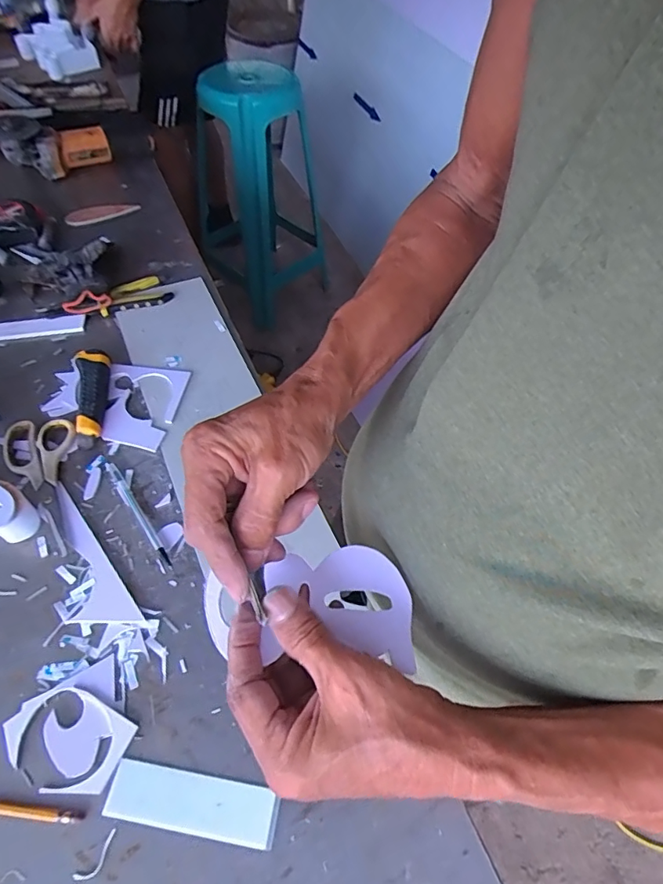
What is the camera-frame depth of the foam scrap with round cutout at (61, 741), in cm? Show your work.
Opposite edges: (2, 730), (137, 730)
Real size across the view ≈ 11.4 cm
Size in pixels = 137 - 2 = 135 px
Focal length ≈ 500 px
Depth = focal length * real size / size in pixels = 500 * 11.4 / 135 = 42.2 cm
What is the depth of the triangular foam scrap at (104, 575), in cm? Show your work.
Opposite edges: (57, 485), (144, 627)
Real size across the view ≈ 17.0 cm
Size in pixels = sqrt((144 - 57)^2 + (627 - 485)^2) = 167 px
Depth = focal length * real size / size in pixels = 500 * 17.0 / 167 = 50.9 cm
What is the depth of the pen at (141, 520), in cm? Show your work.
Opposite edges: (106, 460), (170, 568)
Real size across the view ≈ 13.6 cm
Size in pixels = sqrt((170 - 106)^2 + (568 - 460)^2) = 126 px
Depth = focal length * real size / size in pixels = 500 * 13.6 / 126 = 54.0 cm
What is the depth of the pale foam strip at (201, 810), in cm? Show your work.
Opposite edges: (110, 786), (275, 822)
Real size across the view ≈ 13.6 cm
Size in pixels = sqrt((275 - 110)^2 + (822 - 786)^2) = 169 px
Depth = focal length * real size / size in pixels = 500 * 13.6 / 169 = 40.2 cm
